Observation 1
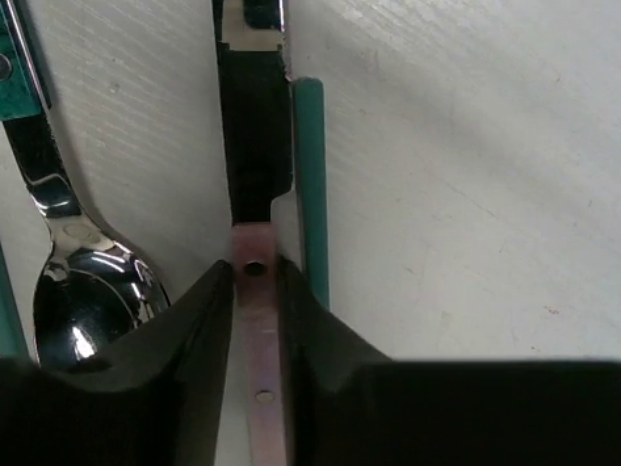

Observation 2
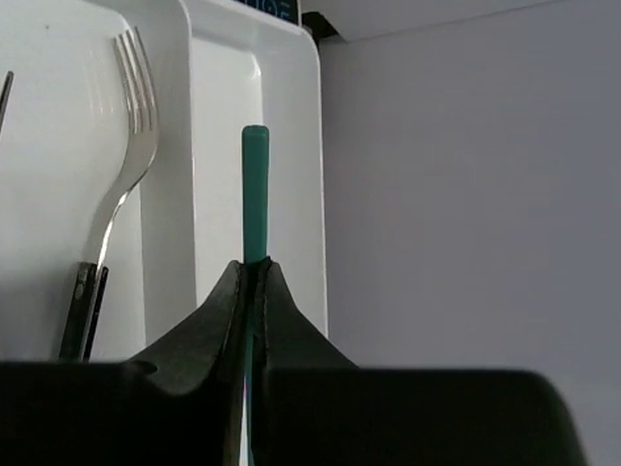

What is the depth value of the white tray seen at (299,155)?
30.2cm.
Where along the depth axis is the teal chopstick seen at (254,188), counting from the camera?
12.7cm.
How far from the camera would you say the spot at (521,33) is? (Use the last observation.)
33.8cm.
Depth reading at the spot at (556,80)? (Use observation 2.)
32.9cm.
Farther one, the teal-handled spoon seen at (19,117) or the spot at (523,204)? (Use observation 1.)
The spot at (523,204).
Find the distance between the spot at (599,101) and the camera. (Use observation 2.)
31.7cm.
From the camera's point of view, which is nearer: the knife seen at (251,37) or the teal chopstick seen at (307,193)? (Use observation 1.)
The knife.
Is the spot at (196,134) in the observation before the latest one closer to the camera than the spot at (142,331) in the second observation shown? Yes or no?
Yes.
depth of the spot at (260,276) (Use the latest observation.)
12.7cm.
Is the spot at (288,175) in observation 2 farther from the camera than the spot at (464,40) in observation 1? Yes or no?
Yes.
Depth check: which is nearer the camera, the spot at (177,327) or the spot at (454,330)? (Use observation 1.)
The spot at (177,327).
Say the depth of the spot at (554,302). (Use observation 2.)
34.0cm.
